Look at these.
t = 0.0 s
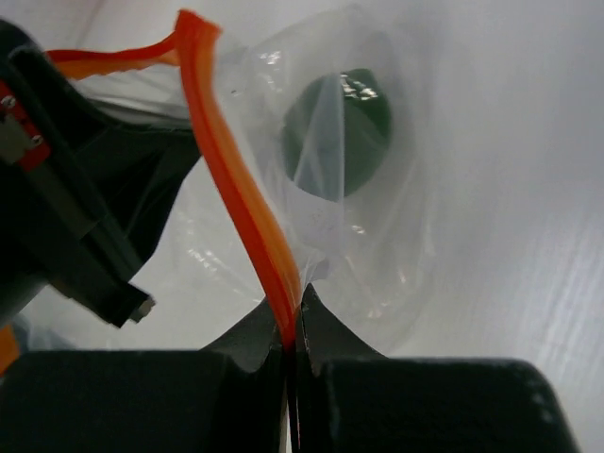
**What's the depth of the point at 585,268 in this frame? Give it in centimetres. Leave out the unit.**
21.2

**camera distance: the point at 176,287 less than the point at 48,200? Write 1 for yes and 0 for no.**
0

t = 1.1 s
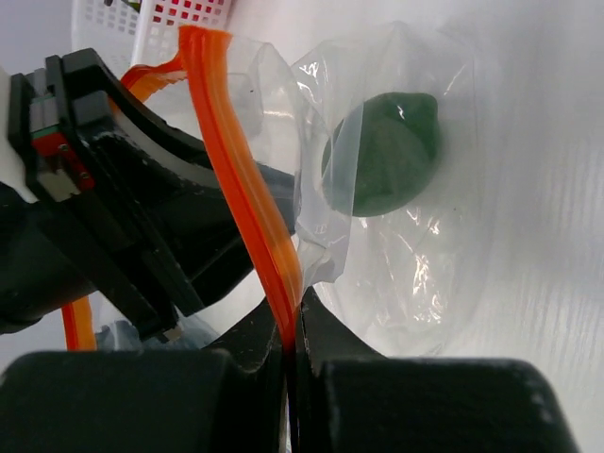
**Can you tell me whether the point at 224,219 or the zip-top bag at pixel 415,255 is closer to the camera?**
point at 224,219

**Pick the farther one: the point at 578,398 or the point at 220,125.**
point at 578,398

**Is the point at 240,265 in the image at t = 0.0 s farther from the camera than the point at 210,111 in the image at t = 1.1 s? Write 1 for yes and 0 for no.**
1

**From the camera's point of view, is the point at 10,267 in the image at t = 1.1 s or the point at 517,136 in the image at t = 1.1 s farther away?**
point at 517,136 in the image at t = 1.1 s

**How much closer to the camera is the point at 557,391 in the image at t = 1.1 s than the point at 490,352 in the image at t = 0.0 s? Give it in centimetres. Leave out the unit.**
3.8

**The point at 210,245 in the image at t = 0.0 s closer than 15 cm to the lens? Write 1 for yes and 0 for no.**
0

